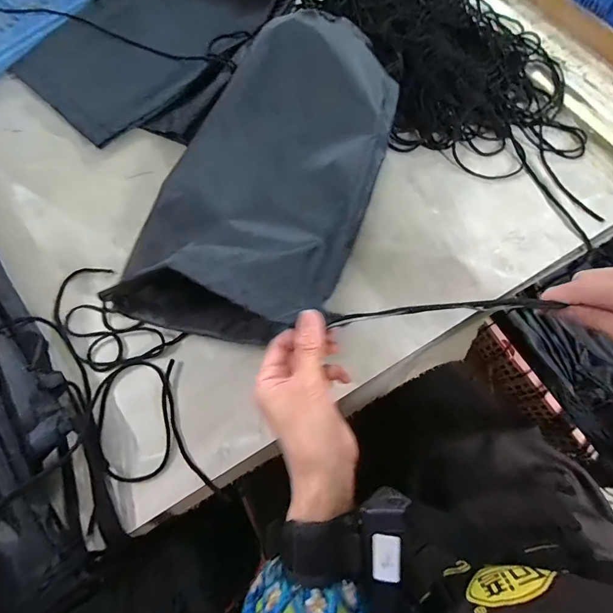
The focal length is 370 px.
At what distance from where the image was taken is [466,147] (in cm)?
44.9

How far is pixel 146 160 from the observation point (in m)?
0.50

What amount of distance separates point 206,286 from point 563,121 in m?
0.49

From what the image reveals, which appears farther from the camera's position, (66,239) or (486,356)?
(486,356)

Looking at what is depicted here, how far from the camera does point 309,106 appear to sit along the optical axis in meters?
0.43

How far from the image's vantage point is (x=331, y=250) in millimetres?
338

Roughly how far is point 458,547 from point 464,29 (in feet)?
2.08

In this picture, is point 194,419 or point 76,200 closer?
point 194,419

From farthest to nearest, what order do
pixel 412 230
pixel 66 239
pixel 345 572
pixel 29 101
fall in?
pixel 29 101 > pixel 66 239 > pixel 412 230 > pixel 345 572

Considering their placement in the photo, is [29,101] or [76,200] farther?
[29,101]

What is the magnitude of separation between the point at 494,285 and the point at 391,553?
10.88 inches

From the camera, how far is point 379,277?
409mm

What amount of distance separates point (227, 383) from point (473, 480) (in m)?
0.30

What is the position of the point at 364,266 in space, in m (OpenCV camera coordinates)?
(0.067, -0.047, 0.413)

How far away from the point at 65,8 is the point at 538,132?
2.435ft

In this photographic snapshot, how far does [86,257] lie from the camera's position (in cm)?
45.7

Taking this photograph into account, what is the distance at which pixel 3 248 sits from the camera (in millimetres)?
465

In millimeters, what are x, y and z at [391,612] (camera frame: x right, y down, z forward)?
(82, 283, 373)

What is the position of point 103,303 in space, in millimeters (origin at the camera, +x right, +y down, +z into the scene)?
(-220, -6, 428)

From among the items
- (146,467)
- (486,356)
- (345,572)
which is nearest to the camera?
(345,572)

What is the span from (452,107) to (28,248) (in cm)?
55.2

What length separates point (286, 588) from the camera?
26.7 centimetres

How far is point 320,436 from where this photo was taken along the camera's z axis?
271 mm
